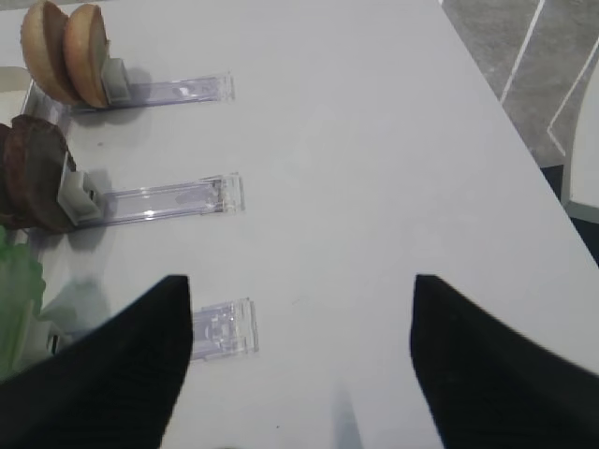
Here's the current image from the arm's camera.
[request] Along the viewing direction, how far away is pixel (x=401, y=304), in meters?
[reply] Roughly 0.35 m
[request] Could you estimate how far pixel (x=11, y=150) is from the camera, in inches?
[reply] Roughly 12 in
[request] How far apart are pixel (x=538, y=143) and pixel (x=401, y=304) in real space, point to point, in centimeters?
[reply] Roughly 123 cm
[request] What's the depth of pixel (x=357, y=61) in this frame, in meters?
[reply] Roughly 0.52 m
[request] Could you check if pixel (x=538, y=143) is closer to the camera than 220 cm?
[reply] Yes
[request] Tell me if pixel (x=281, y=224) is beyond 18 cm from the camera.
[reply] Yes
